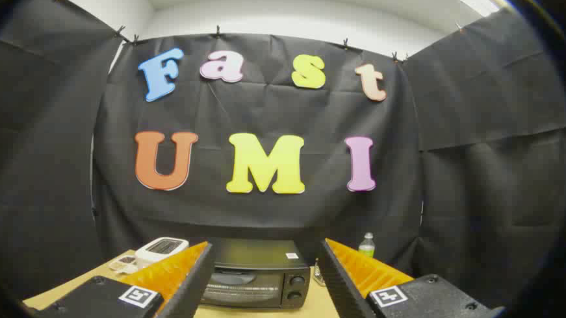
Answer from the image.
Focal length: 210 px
Question: For this image, is the camera closer to the white appliance @ column 161, row 247 or not, when compared with the green cap @ column 366, row 244?
Answer: Yes

Question: Range to the black toaster oven @ column 257, row 278?
Answer: About 416 mm from the camera.

Question: distance camera point column 224, row 40
Answer: 1105 mm from the camera.

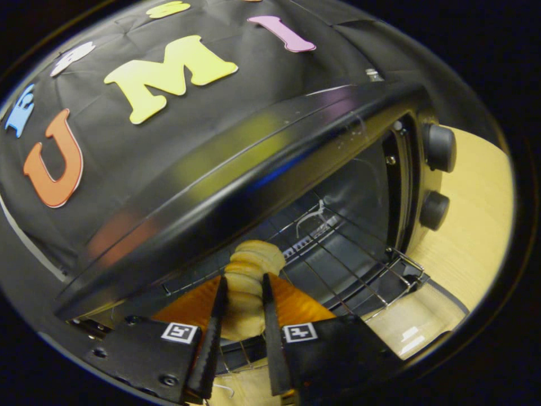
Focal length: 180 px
Question: Range to point column 103, row 209?
Answer: About 342 mm from the camera.

Question: distance camera point column 140, row 89
Answer: 309 mm from the camera.

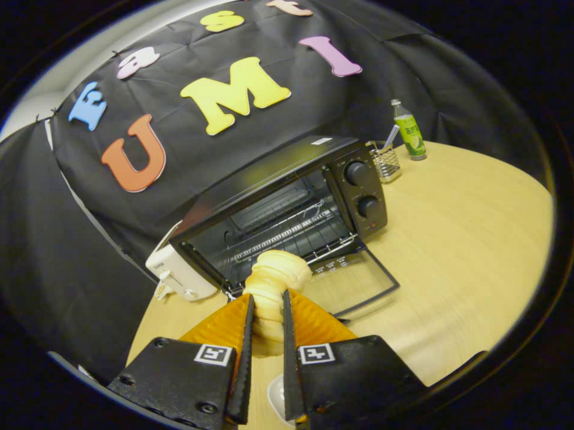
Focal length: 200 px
Question: Range to the black toaster oven @ column 294, row 203?
Answer: About 471 mm from the camera.

Question: distance camera the green bottle @ column 410, row 132
Answer: 394 mm from the camera.

